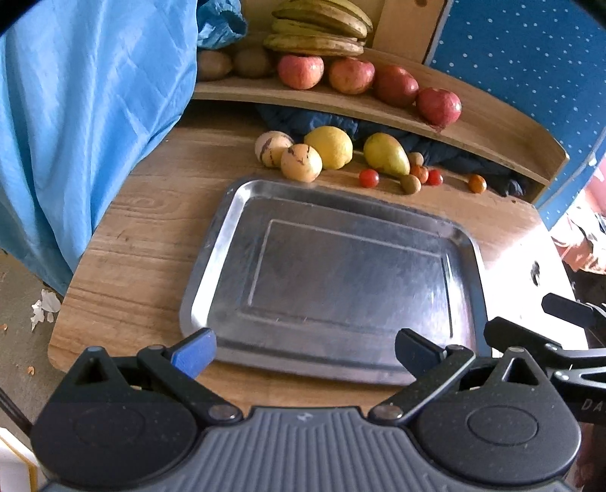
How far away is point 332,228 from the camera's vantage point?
30.0 centimetres

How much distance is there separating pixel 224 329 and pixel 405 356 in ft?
0.51

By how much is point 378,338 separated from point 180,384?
20.4cm

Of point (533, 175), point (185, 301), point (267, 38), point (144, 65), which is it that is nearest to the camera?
point (185, 301)

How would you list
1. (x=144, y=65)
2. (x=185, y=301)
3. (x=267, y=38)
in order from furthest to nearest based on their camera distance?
(x=267, y=38)
(x=144, y=65)
(x=185, y=301)

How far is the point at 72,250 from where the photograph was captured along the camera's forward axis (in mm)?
229

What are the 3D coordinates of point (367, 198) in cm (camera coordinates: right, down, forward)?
(7.1, -7.4, 31.3)

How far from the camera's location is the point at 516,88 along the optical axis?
33.7 centimetres

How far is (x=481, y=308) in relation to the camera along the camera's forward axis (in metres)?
0.26

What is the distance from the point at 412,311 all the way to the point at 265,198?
0.653ft

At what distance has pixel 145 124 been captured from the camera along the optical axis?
0.27 m

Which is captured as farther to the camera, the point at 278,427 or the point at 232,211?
the point at 232,211

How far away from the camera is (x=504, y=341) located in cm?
14.5

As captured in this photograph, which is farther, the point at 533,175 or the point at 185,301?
the point at 533,175

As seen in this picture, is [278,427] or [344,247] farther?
[344,247]

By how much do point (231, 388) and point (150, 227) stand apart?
0.608 feet

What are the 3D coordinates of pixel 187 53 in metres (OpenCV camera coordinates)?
(-0.152, -0.268, 0.264)

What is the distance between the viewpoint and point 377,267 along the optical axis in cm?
28.2

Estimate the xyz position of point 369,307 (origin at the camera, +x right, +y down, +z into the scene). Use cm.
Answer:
(6.0, 4.2, 25.7)

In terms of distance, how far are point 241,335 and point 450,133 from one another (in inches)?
15.90

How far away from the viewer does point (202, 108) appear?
0.40 meters

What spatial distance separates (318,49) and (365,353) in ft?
1.18

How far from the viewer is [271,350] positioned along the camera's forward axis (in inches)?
8.64
